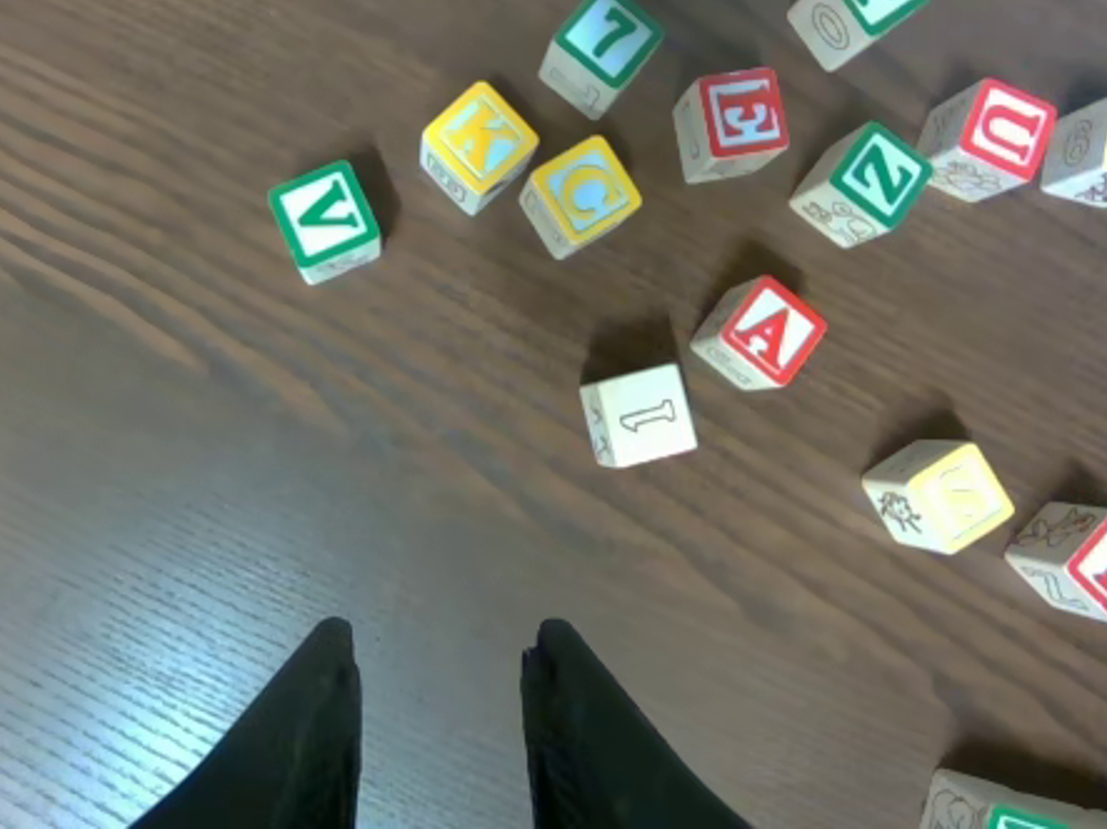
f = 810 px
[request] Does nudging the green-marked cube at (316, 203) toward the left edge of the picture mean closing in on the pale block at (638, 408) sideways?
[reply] no
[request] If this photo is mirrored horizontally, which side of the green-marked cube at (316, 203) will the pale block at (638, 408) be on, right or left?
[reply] left
